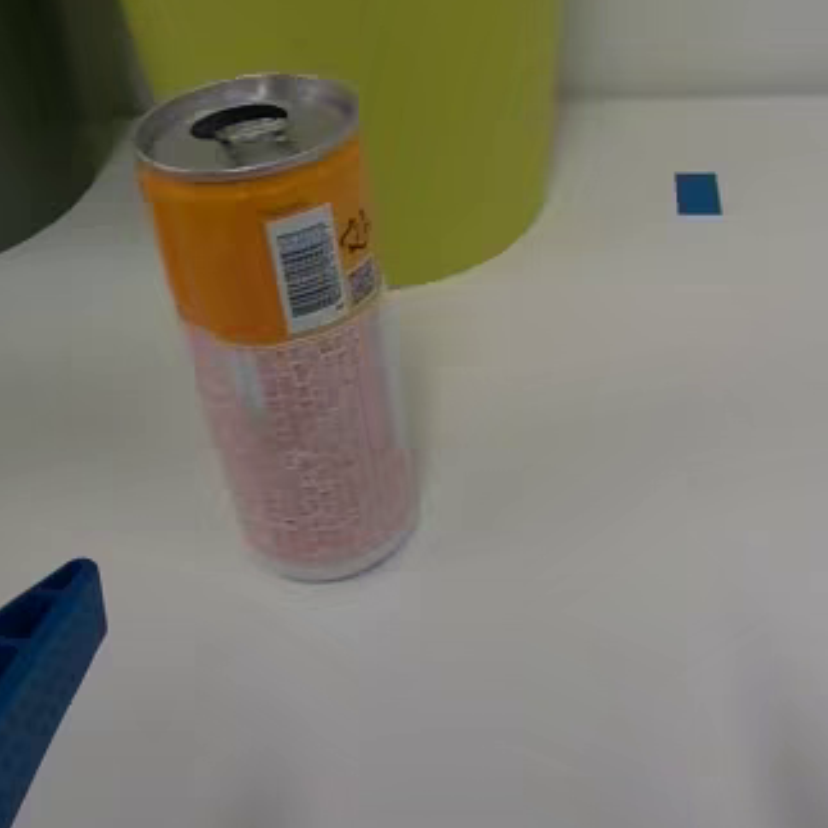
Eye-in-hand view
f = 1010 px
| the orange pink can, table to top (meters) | 0.132 |
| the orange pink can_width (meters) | 0.047 |
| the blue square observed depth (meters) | 0.453 |
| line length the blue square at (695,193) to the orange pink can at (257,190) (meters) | 0.281 |
